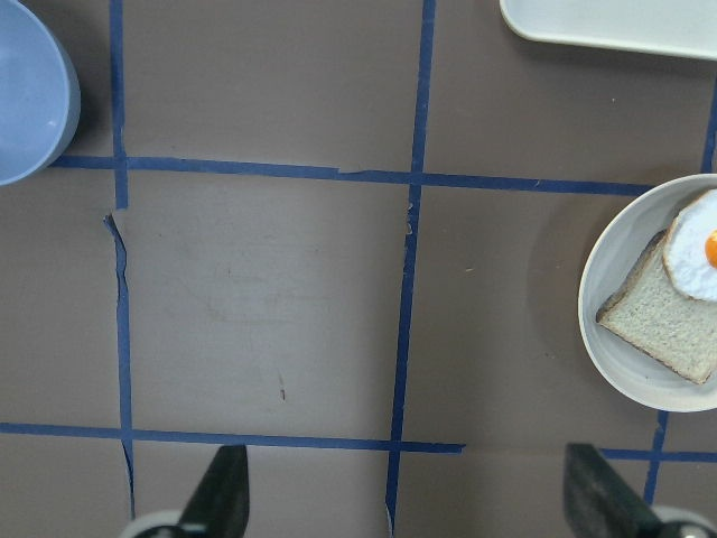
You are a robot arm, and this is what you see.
Q1. The plate at <633, 372>, relative to the gripper: left side or right side?
A1. Looks like right.

Q2. Determine how far the end effector tips are from the bread.
A2. About 370 mm straight-line.

Q3. Tool tip moves 100 mm along its heading. Still short of the plate at <633, 372> afterwards? (yes/no)
A3. yes

